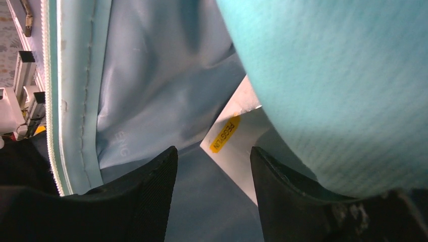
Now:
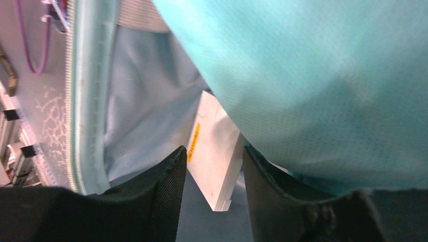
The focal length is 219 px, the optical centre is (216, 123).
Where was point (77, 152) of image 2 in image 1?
[60, 133]
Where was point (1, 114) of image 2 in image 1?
[17, 54]
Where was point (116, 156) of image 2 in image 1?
[112, 139]
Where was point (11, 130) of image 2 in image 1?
[27, 72]
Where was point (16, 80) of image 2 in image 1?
[32, 20]
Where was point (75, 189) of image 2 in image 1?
[56, 174]
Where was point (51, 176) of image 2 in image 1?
hidden
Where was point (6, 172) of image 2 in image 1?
[22, 111]
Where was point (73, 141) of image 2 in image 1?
[56, 119]
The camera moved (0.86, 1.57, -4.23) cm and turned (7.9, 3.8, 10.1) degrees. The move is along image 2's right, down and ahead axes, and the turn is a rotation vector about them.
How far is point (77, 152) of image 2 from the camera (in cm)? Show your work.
Same point in image 1: (60, 133)
Lens distortion: small
Corrected for the turn = (60, 133) rotated by (-7.9, -3.8, -10.1) degrees = (40, 196)
Disparity in y = 196 − 152 = 44 px
Pixels from centre = 196 − 123 = 73 px
Depth = (focal length × move down − pixels from centre × move ahead) / disparity = (219 × 1.57 − 73 × (-4.23)) / 44 = (343.83 − (-308.79)) / 44 = 652.62 / 44 = 14.8 cm
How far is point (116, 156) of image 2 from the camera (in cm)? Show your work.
Same point in image 1: (112, 139)
Lens distortion: small
Corrected for the turn = (112, 139) rotated by (-7.9, -3.8, -10.1) degrees = (98, 191)
Disparity in y = 191 − 156 = 35 px
Pixels from centre = 191 − 123 = 68 px
Depth = (focal length × move down − pixels from centre × move ahead) / disparity = (219 × 1.57 − 68 × (-4.23)) / 35 = (343.83 − (-287.64)) / 35 = 631.47 / 35 = 18.0 cm
